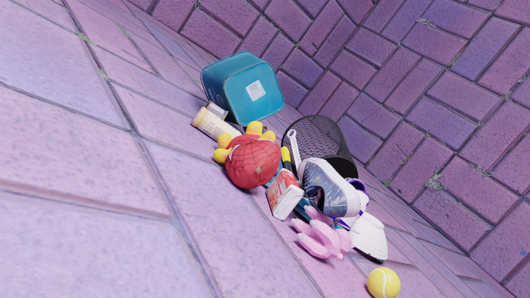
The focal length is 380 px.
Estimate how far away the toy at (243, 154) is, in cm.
85.9
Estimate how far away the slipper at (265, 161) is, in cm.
112.0
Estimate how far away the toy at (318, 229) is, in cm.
79.6
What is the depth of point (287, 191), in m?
0.826
